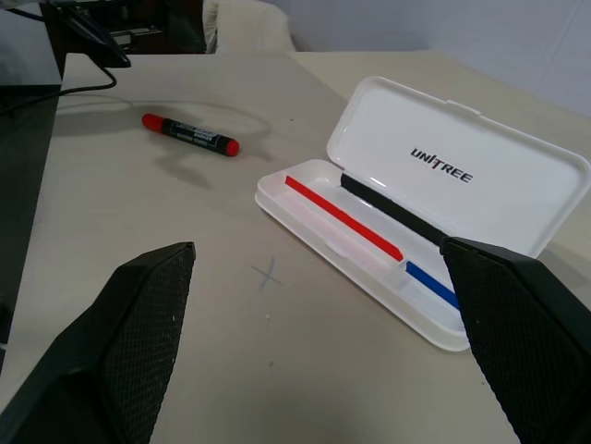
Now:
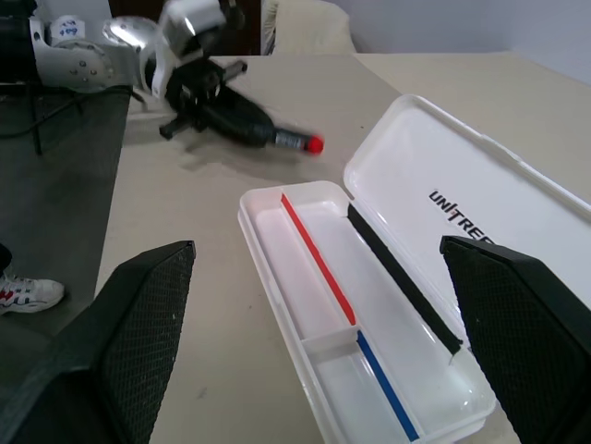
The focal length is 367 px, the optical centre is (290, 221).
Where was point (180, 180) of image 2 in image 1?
[117, 172]
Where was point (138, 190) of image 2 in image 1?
[74, 182]
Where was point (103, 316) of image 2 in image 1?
on the gripper
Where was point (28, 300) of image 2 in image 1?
out of view
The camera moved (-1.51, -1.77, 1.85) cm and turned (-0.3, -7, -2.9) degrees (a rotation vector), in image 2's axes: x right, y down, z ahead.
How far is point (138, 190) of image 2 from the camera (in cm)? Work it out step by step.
In image 1: (74, 182)
Lens distortion: small
Corrected for the turn = (74, 182) rotated by (0.3, 7, 2.9) degrees = (133, 173)
Shift in y = 173 - 190 = -17 px
Pixels from centre = 173 - 221 = -48 px
Depth = (focal length × move down - pixels from centre × move ahead) / shift = (367 × (-1.77) - (-48) × 1.85) / (-17) = (-649.59 - (-88.8)) / (-17) = -560.79 / (-17) = 33.0 cm
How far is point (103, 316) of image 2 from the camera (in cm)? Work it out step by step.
In image 1: it moves with the camera, so can't triangulate
Depth by eye ≈ 6.1 cm
